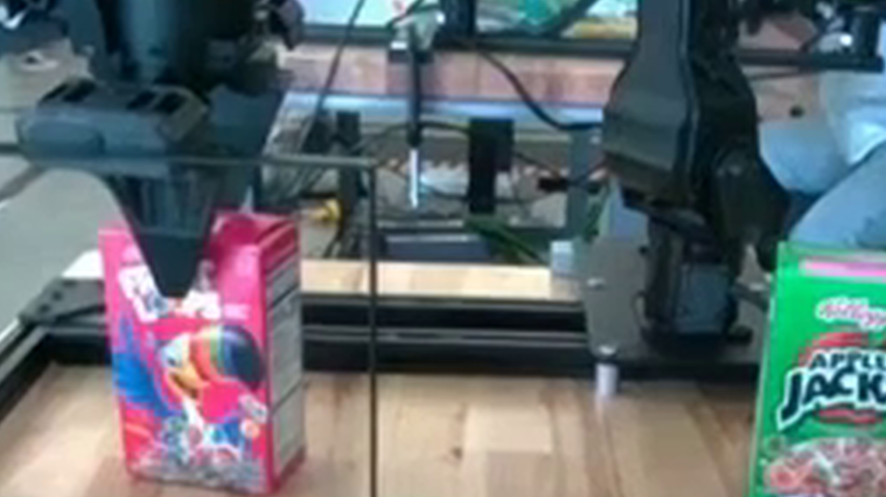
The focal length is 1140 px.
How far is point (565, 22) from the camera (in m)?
1.677
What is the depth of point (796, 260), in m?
0.490
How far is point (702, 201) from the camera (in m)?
0.606
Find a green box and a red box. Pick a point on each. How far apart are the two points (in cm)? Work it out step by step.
Green box: pixel (856, 334), depth ≈ 49.3 cm
Red box: pixel (208, 369), depth ≈ 49.8 cm
Difference across the image ≈ 28.4 cm
Depth difference = 49.8 - 49.3 = 0.5 cm
Total distance = sqrt(difference across the image^2 + depth difference^2) = sqrt(28.4^2 + 0.5^2) = 28.4 cm
